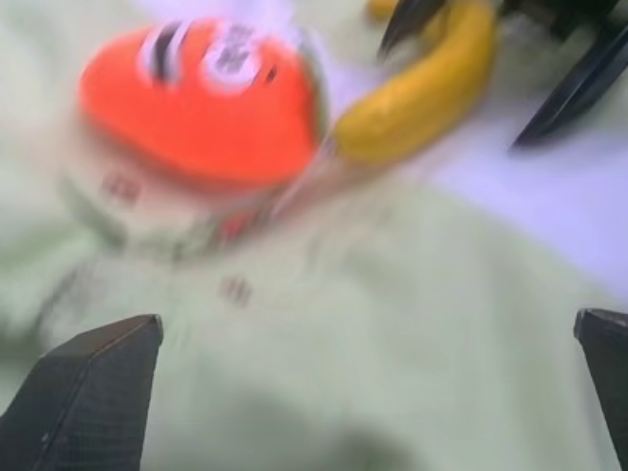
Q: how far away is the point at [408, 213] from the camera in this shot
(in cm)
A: 23.3 cm
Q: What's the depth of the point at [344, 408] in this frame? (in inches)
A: 6.2 in
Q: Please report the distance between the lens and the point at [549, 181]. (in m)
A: 0.257 m
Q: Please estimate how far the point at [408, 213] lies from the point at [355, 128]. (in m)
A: 0.040 m
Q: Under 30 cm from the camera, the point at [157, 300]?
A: yes
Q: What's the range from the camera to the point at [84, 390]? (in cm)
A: 6.9 cm
